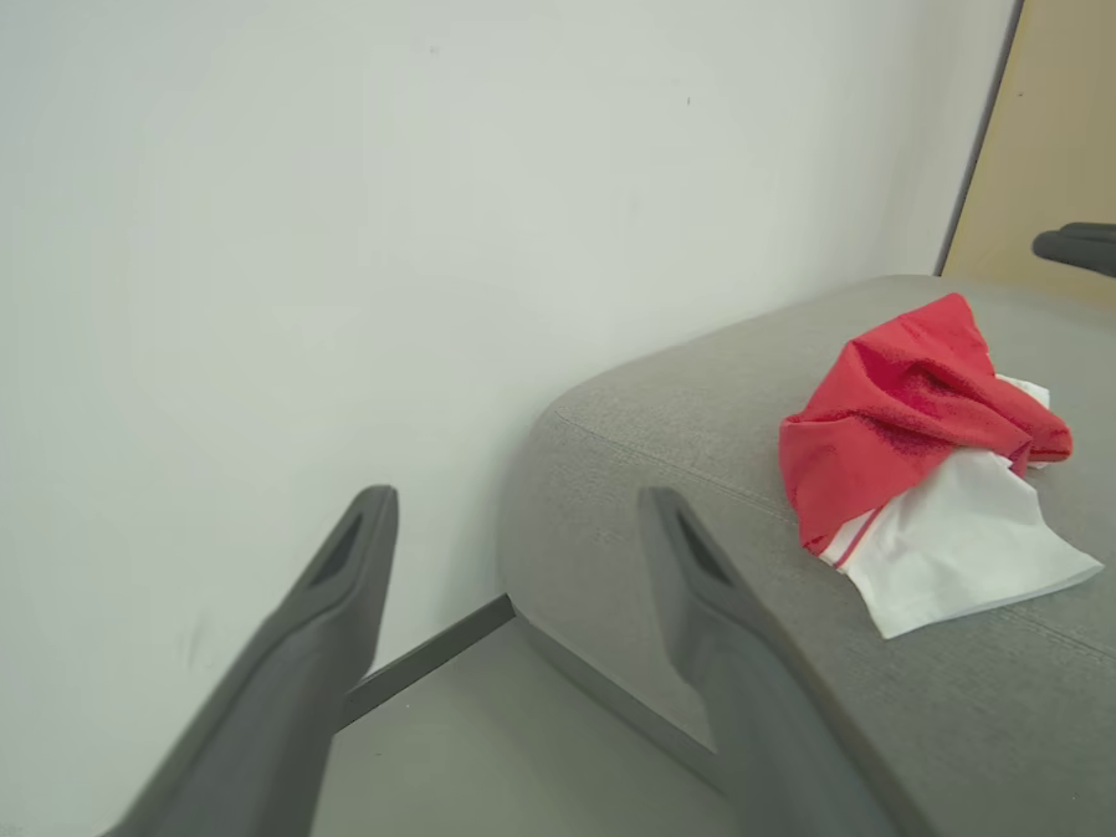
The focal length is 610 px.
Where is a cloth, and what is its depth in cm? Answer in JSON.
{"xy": [919, 433], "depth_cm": 37.4}
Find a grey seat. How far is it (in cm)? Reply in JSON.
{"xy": [1079, 716], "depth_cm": 31.0}
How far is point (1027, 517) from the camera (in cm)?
36.2
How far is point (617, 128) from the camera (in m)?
0.582
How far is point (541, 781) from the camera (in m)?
0.574
